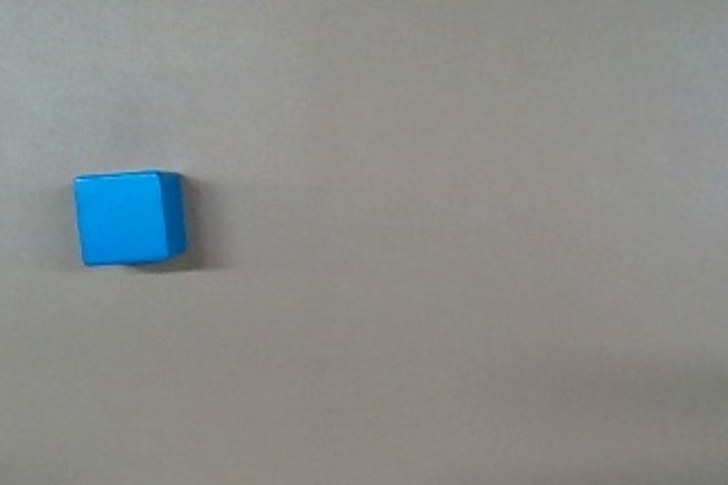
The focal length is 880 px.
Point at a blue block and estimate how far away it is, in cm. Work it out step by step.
Position in the image: (128, 214)
Opposite edges: (127, 172), (134, 265)
Span in the image = √((134 − 127)² + (265 − 172)²) = 93 px
True span ≈ 5.1 cm
Depth = focal length × true span ÷ span in the image = 880 × 5.1 ÷ 93 = 48.3 cm
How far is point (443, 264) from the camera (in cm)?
53.8
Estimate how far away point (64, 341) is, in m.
0.54
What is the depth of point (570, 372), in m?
0.55
